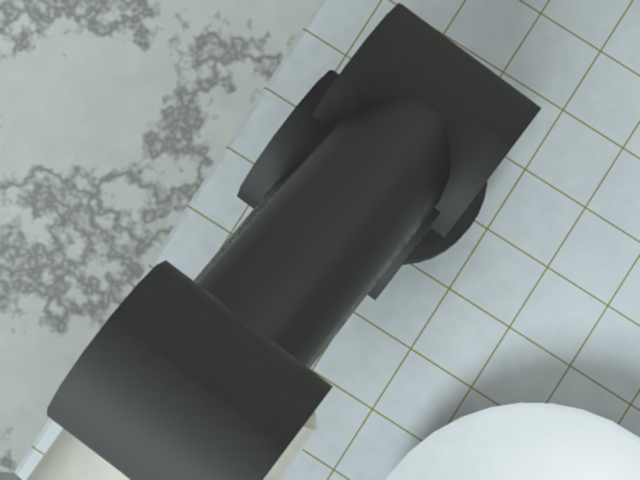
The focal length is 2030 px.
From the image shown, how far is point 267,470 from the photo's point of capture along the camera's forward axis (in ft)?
1.72

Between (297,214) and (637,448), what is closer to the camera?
(297,214)

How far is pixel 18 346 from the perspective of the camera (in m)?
1.50

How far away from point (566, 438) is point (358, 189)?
0.27m

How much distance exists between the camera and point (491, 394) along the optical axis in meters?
0.85

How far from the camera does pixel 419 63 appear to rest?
0.64 metres

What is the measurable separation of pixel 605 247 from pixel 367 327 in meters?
0.11

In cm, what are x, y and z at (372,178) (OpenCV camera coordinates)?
(1.6, -1.8, 60.5)

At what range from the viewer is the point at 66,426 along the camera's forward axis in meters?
0.55

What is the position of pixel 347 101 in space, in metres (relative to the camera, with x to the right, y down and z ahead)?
(0.009, -0.044, 0.640)

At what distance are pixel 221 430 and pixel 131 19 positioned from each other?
3.361ft

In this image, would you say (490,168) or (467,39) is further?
(467,39)

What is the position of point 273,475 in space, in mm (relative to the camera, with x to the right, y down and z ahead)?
(-15, 77, 662)

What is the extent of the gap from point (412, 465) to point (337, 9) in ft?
0.64

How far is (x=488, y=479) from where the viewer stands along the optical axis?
2.748ft

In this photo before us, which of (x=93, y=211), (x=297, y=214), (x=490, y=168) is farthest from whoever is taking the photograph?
(x=93, y=211)

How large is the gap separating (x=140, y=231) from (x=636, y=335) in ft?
2.34

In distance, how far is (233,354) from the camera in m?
0.53

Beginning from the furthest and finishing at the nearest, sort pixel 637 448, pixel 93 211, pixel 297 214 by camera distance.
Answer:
pixel 93 211
pixel 637 448
pixel 297 214

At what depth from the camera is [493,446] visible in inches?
32.75

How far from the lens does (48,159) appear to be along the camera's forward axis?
1511 millimetres

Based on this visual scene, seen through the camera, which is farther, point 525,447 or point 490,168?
point 525,447
